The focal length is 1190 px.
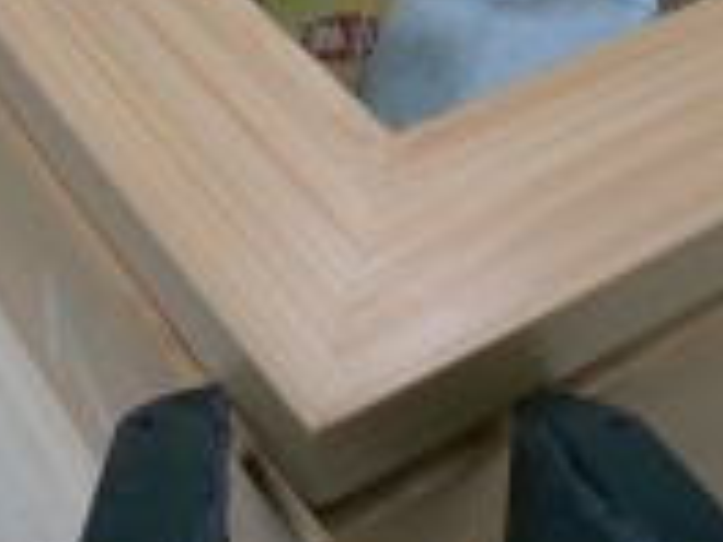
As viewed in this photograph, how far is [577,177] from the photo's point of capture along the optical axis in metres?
0.106

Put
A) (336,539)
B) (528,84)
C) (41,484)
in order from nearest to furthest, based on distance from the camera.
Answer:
1. (336,539)
2. (528,84)
3. (41,484)

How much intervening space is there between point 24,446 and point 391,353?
4.91 inches

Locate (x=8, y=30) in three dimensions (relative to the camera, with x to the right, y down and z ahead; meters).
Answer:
(-0.029, -0.020, 0.099)

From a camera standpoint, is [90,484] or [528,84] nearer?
[528,84]

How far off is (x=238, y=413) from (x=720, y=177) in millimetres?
47

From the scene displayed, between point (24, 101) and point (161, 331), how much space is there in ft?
0.079

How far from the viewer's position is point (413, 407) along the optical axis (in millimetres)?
84

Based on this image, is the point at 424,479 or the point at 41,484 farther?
the point at 41,484

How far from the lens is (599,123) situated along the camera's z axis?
110 millimetres

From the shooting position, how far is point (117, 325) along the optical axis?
0.111m

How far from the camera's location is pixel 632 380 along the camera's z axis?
0.097m

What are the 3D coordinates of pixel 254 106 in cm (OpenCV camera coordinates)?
(-0.9, -1.3, 9.4)

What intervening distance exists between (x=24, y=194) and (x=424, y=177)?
0.048 m

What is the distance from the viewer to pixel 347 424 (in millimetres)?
79

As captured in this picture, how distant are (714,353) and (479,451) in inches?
1.00

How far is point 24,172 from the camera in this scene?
119mm

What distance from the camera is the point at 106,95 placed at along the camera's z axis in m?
0.094

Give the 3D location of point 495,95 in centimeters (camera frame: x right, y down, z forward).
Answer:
(1.2, -1.6, 11.2)

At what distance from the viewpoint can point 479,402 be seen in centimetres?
8.5

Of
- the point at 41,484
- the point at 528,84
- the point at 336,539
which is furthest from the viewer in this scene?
the point at 41,484
